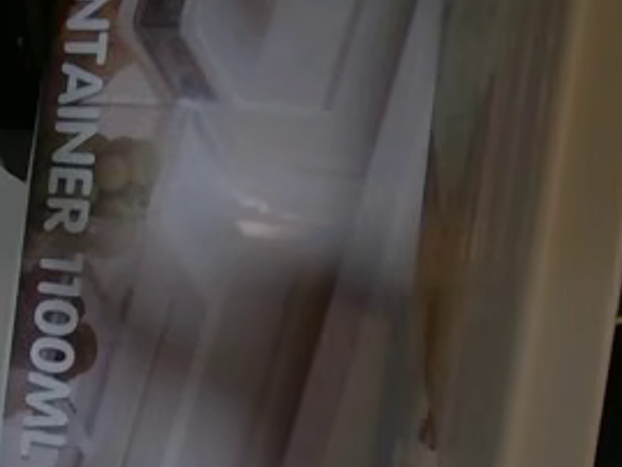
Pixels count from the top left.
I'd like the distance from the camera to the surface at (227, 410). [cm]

8.7 cm

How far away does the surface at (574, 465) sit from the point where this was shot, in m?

0.067 m

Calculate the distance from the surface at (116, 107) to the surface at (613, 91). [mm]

41 mm

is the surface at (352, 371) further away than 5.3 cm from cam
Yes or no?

yes

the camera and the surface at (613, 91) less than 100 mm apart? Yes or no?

yes

